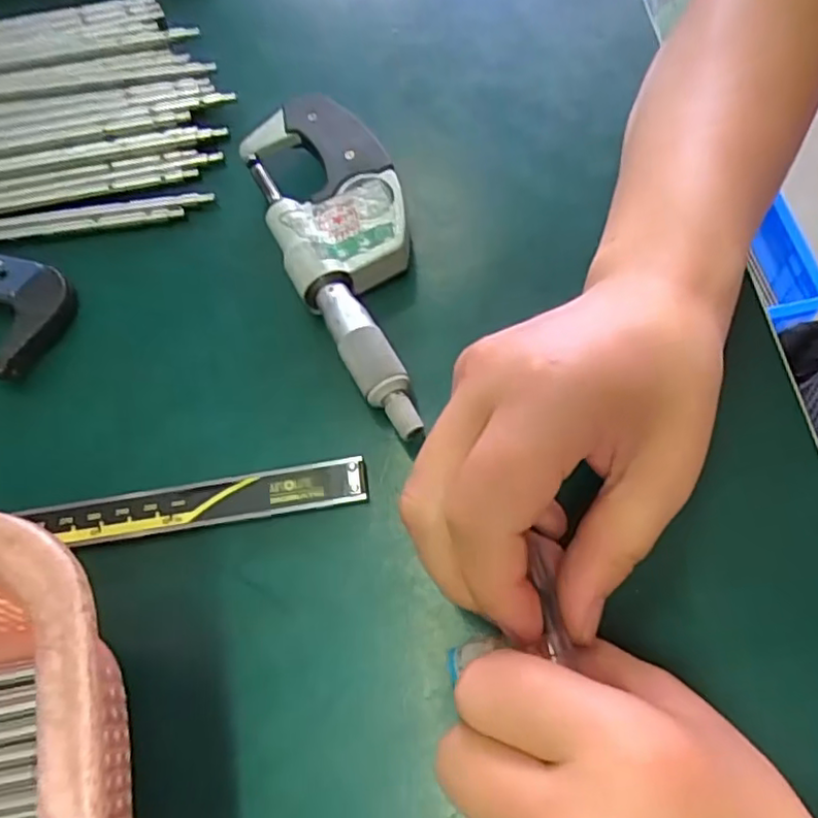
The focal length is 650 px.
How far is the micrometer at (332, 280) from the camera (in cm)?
26.0
